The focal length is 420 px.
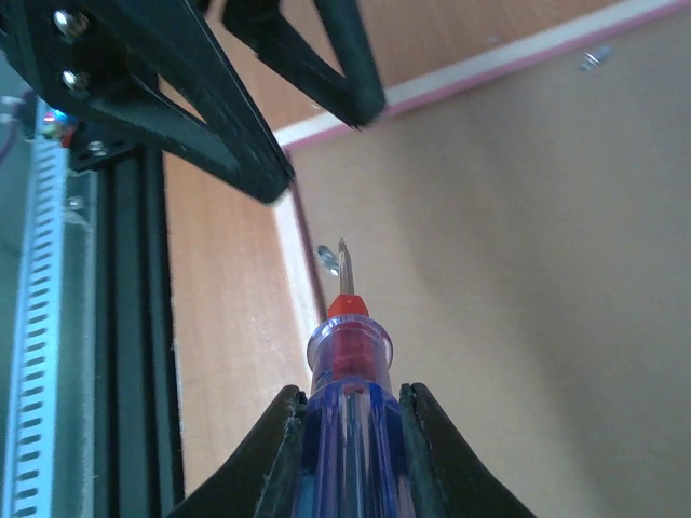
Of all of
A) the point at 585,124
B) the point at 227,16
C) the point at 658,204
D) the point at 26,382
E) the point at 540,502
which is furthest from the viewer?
the point at 26,382

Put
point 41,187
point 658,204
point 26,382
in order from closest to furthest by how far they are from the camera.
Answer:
point 658,204 < point 26,382 < point 41,187

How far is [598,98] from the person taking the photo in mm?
272

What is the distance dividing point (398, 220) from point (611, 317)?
0.440 ft

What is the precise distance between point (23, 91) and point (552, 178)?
49.6 centimetres

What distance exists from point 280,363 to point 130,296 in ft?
0.43

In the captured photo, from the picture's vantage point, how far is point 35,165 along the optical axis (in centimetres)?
38.4

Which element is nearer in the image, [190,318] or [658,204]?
[658,204]

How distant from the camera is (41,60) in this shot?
4.41 inches

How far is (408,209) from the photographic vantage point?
28.1cm

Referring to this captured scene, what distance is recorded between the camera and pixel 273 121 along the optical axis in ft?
1.09

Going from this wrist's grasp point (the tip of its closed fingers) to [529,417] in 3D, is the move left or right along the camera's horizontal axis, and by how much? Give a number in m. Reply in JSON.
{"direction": "right", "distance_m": 0.097}

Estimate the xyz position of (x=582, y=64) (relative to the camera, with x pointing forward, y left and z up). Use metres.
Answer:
(0.284, -0.161, 0.131)

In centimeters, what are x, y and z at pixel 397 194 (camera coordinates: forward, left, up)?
(28.6, -3.6, 4.2)

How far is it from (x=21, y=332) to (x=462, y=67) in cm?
39.1

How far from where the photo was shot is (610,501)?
203mm

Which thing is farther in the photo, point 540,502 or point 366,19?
point 366,19

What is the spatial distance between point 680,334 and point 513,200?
11.3 cm

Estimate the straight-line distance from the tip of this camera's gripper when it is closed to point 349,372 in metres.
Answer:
0.006

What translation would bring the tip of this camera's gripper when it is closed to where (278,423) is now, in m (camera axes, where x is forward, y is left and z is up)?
(-0.026, 0.013, 0.005)

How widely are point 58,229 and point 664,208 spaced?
0.44 meters

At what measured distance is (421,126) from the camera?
300 mm

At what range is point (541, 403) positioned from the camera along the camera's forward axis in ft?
0.73

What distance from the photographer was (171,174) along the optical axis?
345 millimetres

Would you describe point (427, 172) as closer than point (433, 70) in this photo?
Yes

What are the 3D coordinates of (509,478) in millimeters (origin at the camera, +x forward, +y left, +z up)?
(216, -85, -115)

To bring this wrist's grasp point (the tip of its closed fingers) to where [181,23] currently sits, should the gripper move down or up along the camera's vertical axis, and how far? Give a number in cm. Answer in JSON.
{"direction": "up", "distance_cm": 8.6}
